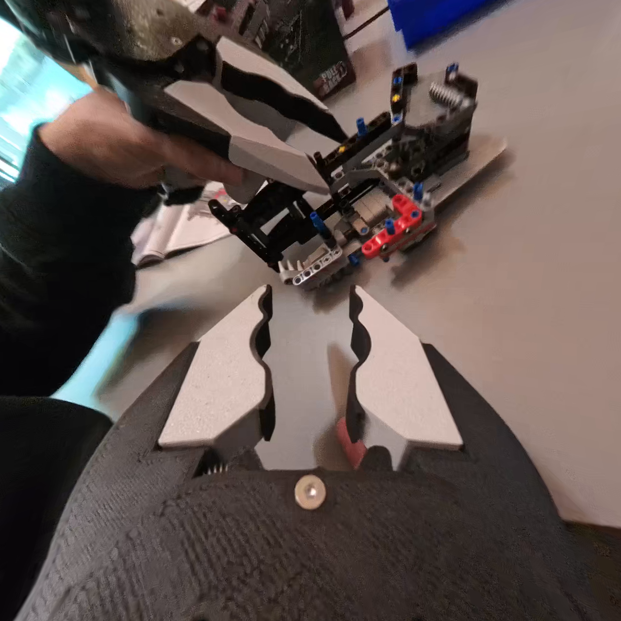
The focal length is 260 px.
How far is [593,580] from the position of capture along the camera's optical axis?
8.6cm

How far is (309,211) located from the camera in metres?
0.184

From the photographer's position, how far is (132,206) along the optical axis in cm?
22.6

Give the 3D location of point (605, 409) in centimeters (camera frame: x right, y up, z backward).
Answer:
(11.5, -3.8, -10.1)

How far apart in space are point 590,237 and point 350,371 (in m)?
0.140

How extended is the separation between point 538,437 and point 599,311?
6.2 centimetres

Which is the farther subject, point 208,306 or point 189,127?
point 208,306

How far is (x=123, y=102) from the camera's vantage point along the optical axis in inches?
6.50

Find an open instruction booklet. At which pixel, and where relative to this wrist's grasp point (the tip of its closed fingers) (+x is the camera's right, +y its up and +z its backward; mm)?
(188, 228), offset (-177, 104, -225)

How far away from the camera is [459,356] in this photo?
13.5 centimetres

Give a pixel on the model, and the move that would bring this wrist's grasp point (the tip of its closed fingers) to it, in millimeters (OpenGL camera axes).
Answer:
[369,201], offset (42, 62, -30)

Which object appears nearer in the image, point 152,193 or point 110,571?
point 110,571

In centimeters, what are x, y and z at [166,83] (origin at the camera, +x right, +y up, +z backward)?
(-7.8, 12.3, -14.1)

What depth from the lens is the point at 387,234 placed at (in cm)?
15.2

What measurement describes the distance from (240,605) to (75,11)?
24.0cm

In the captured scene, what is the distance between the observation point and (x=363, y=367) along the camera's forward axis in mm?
82

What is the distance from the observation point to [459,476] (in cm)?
5.6

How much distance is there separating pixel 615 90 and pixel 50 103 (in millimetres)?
6547
